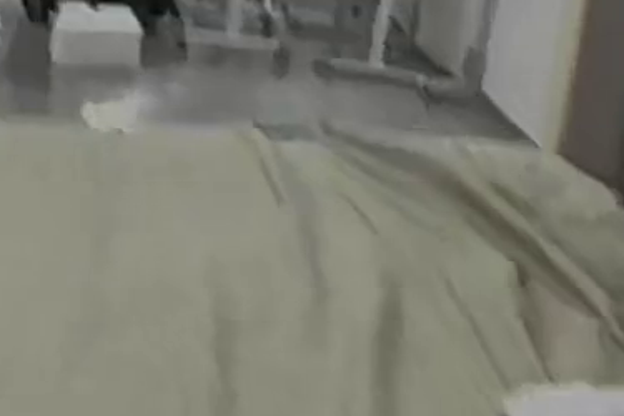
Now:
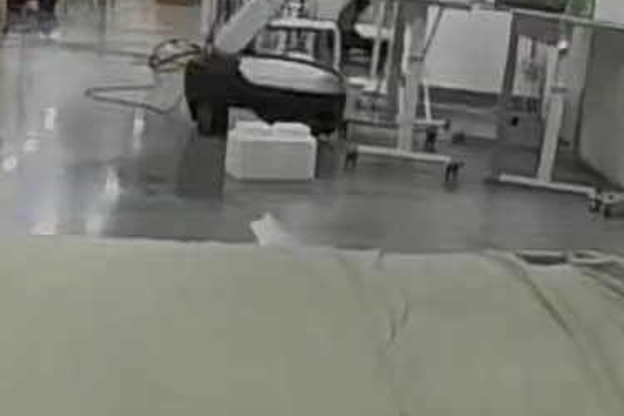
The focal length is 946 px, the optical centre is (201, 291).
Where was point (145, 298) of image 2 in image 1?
out of view
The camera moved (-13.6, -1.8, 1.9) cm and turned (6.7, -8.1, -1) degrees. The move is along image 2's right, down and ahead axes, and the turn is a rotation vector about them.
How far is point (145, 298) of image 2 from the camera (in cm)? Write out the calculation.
Same point in image 1: out of view, so can't triangulate
Depth ≈ 82.3 cm
